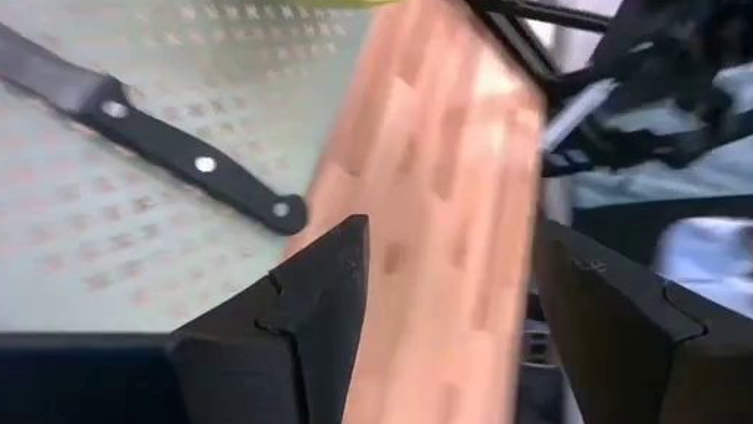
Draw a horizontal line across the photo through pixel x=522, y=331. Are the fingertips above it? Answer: Yes.
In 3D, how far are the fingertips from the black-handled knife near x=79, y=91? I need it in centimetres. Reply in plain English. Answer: Distance is 15.8 cm.
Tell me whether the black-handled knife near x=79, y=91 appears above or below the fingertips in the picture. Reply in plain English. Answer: The black-handled knife near x=79, y=91 appears above the fingertips in the picture.
